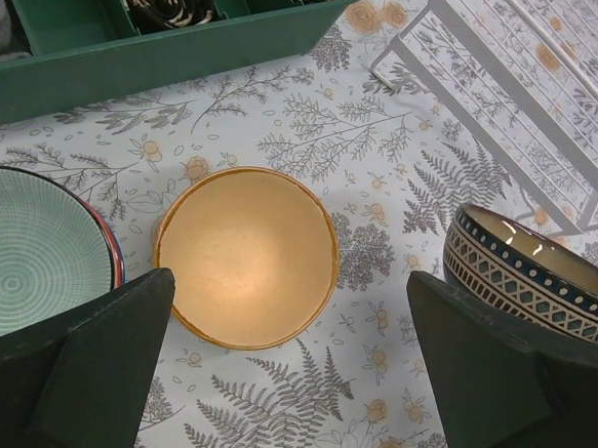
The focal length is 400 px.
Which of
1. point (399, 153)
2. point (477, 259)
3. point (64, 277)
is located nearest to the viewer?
point (477, 259)

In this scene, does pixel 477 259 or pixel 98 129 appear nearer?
pixel 477 259

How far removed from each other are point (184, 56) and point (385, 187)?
0.207 m

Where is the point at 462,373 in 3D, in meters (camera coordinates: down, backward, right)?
(0.039, -0.104, 0.042)

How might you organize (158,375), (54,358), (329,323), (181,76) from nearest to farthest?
(54,358), (158,375), (181,76), (329,323)

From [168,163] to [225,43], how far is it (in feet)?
0.324

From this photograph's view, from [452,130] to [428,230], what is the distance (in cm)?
11.5

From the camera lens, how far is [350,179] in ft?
1.208

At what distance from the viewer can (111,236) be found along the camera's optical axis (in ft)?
0.709

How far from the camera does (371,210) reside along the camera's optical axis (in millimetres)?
371

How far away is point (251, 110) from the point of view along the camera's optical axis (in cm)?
34.6

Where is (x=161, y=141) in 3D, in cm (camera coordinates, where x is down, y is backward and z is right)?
(-6.4, -31.4, -10.8)

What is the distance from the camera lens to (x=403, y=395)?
0.349m

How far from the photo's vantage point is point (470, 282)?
0.216 m

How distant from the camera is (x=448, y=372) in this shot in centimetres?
11.2

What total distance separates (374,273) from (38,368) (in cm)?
31.1

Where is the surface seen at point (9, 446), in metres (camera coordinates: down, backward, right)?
(0.038, -0.067, -0.049)

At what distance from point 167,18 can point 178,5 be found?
13 millimetres

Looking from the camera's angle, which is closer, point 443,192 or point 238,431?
point 238,431

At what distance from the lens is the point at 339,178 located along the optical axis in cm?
36.4

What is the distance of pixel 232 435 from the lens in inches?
11.56

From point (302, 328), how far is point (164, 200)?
5.70 inches

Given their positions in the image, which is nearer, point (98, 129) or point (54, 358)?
point (54, 358)
